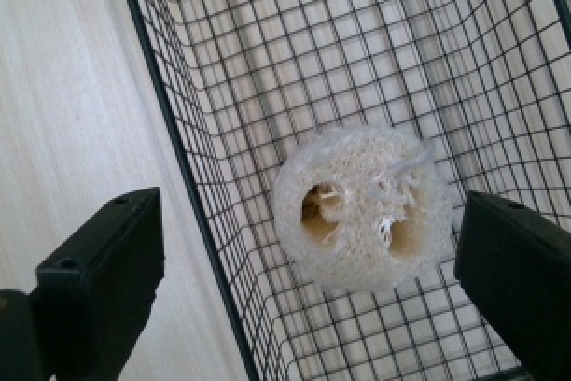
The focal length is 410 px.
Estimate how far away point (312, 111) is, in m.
0.223
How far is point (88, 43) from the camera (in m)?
0.230
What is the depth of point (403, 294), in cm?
22.3
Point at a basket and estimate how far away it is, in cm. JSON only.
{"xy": [299, 45], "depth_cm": 22.3}
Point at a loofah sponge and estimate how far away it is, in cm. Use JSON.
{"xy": [362, 204], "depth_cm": 14.2}
